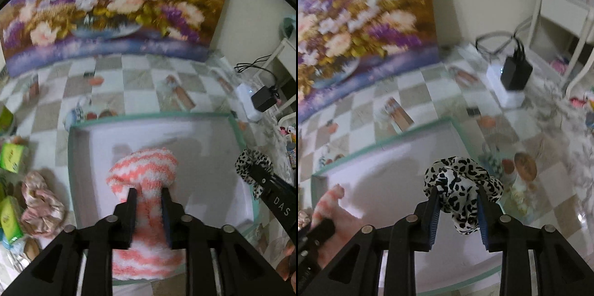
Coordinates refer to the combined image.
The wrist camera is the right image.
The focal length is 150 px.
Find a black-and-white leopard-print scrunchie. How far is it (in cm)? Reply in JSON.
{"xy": [460, 184], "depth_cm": 10.9}
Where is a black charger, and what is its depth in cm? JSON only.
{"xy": [514, 74], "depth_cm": 22.3}
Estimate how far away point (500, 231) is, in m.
0.068
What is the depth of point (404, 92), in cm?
29.8
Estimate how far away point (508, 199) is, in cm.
20.9
